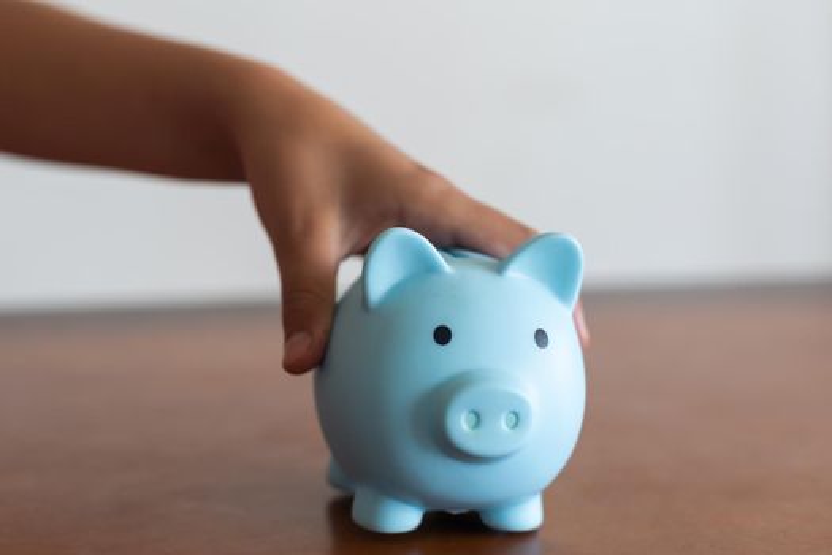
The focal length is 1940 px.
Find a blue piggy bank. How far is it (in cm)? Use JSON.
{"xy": [452, 381], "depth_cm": 67.2}
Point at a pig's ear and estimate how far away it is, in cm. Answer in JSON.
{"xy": [398, 262], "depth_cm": 69.6}
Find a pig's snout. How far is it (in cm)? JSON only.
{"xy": [487, 416], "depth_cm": 66.5}
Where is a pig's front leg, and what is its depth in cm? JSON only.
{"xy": [384, 512], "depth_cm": 70.5}
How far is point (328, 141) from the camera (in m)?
0.762
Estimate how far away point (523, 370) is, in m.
0.678
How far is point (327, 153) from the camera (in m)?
0.760
